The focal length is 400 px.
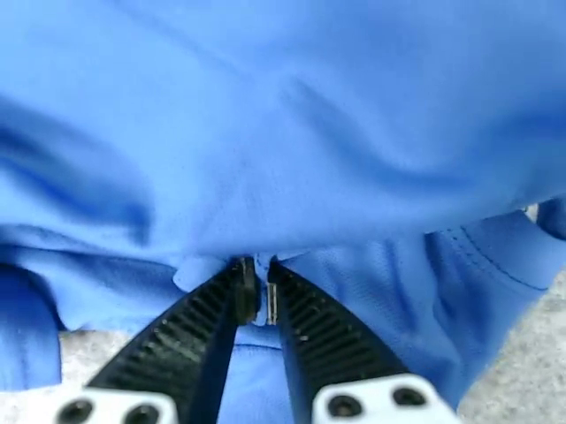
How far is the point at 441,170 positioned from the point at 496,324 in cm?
5.4

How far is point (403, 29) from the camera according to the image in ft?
0.323

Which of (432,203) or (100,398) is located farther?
(432,203)

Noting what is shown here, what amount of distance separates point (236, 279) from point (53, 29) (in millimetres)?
82

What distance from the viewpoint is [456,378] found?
0.129 m

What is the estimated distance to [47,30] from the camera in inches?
4.07

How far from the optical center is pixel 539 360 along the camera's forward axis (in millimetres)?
147

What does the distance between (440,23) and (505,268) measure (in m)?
0.072

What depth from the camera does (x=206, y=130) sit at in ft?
0.360

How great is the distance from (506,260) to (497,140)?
0.122 feet

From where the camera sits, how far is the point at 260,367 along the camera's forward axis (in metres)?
0.135

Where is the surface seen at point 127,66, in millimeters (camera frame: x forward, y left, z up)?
(106, 38, 37)

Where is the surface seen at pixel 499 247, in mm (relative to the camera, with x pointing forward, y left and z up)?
(119, -66, -12)

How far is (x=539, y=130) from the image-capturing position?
0.104 metres

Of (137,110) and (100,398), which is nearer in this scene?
(100,398)

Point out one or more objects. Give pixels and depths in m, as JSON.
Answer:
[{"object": "blue shirt", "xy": [283, 158], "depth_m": 0.109}]

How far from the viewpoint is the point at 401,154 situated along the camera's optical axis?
107mm
